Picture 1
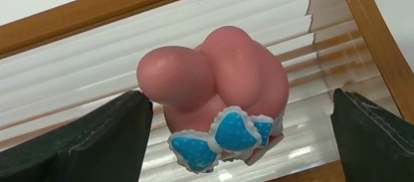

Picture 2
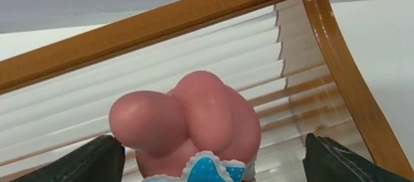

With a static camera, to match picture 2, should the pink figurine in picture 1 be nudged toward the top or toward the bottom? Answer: toward the bottom
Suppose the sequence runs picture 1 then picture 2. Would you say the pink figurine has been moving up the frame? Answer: no
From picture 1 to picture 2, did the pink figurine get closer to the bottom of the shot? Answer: yes
